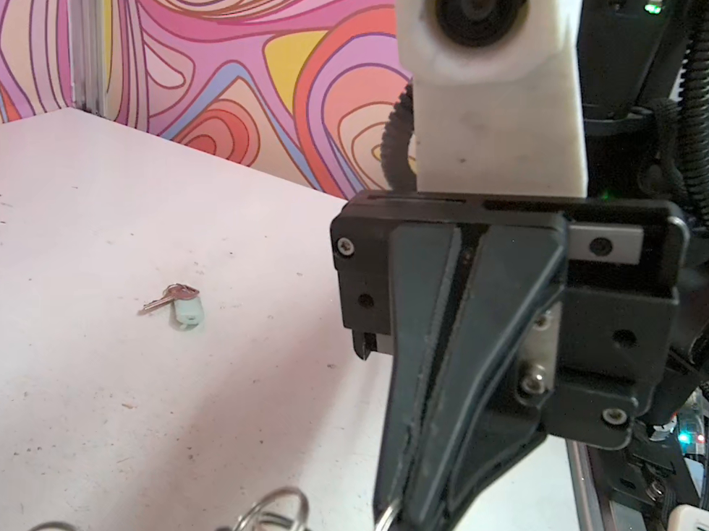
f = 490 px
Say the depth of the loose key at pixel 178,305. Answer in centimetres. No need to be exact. 39
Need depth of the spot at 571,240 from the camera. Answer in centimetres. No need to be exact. 15
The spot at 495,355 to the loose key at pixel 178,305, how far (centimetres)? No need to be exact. 33
